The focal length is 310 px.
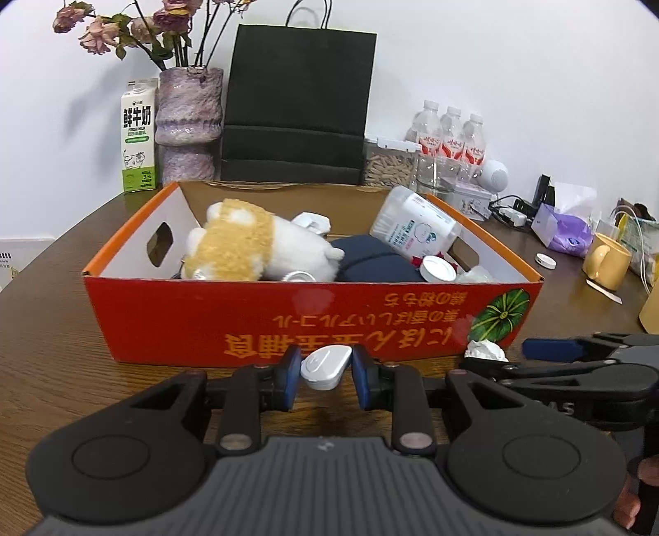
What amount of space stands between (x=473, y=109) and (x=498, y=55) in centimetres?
17.8

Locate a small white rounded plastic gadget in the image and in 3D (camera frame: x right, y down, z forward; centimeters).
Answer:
[325,367], at (-0.1, 4.2, 13.7)

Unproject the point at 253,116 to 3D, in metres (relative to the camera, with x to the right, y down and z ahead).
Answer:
(-0.129, -0.281, 0.481)

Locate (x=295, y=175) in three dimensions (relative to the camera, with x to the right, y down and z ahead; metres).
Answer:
(-0.057, -0.182, 0.538)

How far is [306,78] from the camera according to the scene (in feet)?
1.502

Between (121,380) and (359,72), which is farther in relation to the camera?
(359,72)

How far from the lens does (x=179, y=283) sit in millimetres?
147

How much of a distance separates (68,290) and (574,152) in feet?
3.838

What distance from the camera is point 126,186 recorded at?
511mm

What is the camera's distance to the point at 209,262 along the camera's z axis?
0.184m

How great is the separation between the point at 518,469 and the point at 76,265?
0.407 m

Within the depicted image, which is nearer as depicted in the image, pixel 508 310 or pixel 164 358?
pixel 164 358

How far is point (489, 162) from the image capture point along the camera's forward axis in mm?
629

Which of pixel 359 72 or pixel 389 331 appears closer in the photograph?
pixel 389 331

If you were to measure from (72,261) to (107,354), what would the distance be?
0.630ft

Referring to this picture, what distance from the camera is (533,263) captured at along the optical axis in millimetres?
431

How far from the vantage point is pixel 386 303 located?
178 mm

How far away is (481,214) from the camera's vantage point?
58.7cm
